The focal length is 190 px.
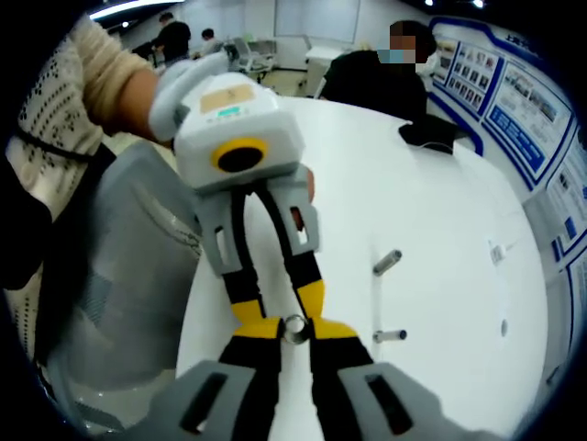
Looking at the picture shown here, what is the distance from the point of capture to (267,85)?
2.346m

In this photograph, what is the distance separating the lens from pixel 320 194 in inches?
12.20

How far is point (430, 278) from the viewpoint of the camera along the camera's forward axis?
24.0cm

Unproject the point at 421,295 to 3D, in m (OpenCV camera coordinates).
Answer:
(0.181, 0.099, 0.226)

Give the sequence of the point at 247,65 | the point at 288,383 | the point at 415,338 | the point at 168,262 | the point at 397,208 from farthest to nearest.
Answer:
the point at 247,65 > the point at 397,208 > the point at 168,262 > the point at 415,338 > the point at 288,383

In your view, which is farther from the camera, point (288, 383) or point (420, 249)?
point (420, 249)

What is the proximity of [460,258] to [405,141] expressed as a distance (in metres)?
0.352

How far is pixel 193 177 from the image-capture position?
3.62 inches

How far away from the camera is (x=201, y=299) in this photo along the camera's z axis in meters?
0.209

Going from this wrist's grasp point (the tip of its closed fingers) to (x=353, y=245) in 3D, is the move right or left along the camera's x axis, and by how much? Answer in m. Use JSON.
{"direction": "right", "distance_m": 0.076}

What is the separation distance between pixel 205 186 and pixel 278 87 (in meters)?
3.238

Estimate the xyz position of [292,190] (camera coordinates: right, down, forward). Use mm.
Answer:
(-3, -26, 135)

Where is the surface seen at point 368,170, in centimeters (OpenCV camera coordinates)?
(14.2, -11.2, 35.4)

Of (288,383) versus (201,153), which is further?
(288,383)

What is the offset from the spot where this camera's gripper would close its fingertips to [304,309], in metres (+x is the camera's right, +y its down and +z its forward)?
(0.002, -0.002, 0.006)

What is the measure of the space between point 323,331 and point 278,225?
0.256 ft

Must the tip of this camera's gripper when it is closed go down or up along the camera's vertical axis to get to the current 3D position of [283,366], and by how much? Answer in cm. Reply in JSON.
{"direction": "down", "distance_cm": 9.4}

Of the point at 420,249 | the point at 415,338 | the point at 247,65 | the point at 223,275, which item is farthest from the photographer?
the point at 247,65

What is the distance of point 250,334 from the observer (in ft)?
0.256

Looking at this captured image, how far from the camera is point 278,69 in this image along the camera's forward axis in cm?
320.1

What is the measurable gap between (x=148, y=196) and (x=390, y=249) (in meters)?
0.353

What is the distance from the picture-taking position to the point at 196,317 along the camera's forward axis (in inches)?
7.72

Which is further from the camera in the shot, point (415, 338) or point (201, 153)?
point (415, 338)

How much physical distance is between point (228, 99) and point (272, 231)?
20.9 cm

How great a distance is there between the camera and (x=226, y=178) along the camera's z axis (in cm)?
10.7

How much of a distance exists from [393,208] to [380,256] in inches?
4.10

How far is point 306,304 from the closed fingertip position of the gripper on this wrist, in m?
0.009
